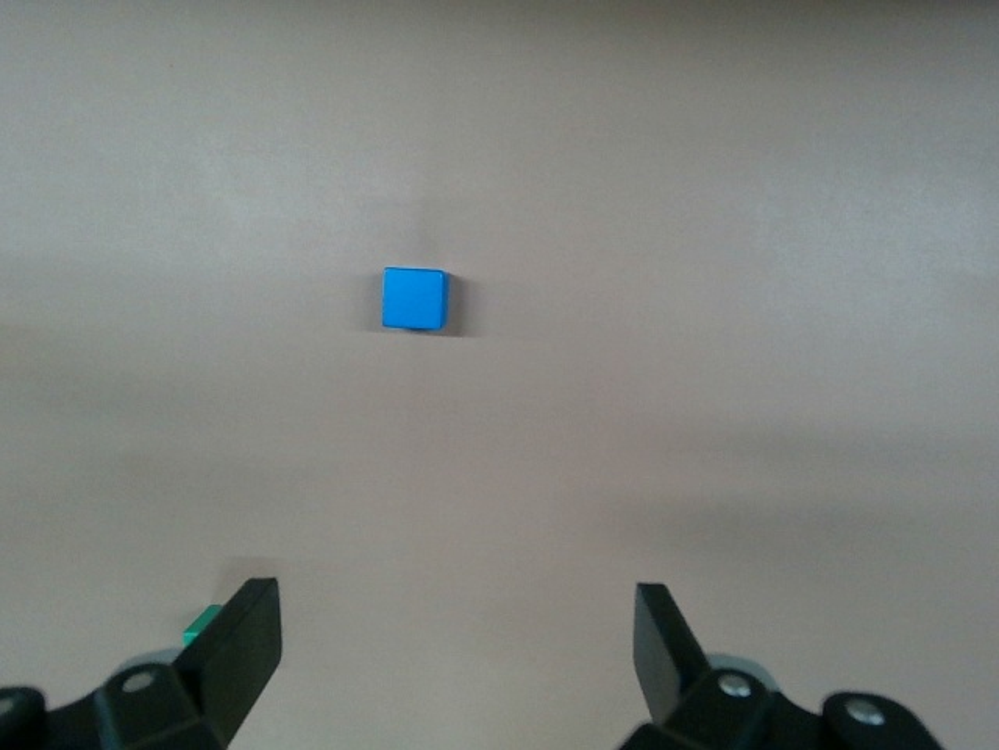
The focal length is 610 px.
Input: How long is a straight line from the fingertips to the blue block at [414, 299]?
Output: 14.0 inches, roughly.
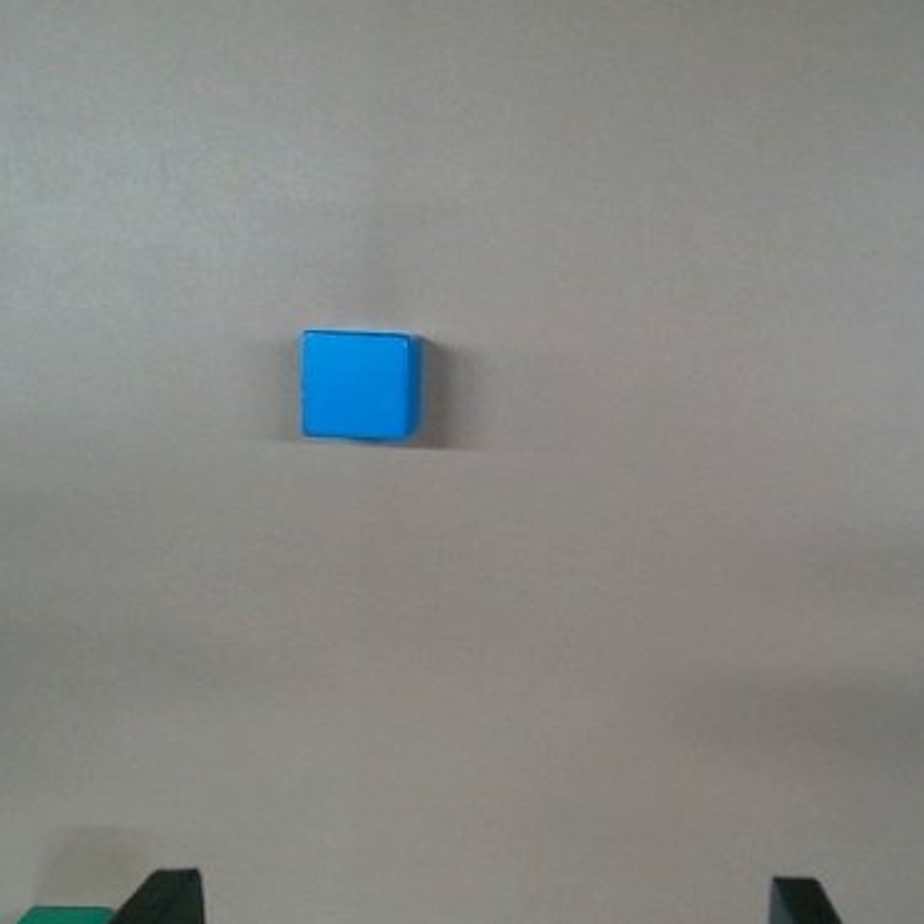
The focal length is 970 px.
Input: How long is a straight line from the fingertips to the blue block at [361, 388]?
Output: 12.5 inches, roughly.
